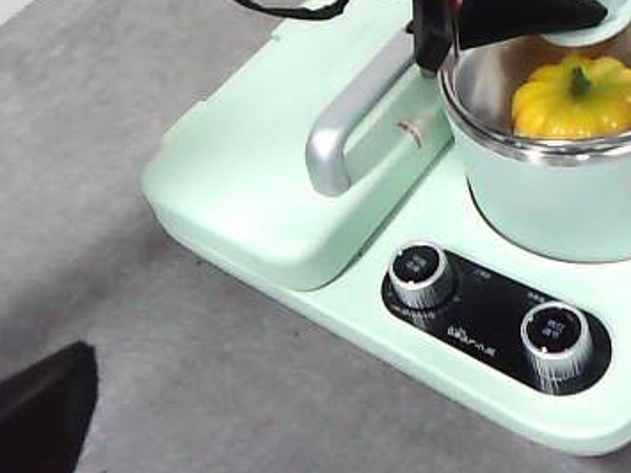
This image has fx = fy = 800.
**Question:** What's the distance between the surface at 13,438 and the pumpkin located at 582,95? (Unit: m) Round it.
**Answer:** roughly 0.38 m

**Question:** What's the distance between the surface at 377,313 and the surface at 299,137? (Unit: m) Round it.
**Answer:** roughly 0.13 m

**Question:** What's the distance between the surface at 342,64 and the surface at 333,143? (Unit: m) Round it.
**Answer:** roughly 0.11 m

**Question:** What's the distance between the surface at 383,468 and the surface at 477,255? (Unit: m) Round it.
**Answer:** roughly 0.13 m

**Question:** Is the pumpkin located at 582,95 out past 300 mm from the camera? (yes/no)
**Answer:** yes

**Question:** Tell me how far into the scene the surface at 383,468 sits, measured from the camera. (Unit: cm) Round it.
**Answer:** About 46 cm from the camera.

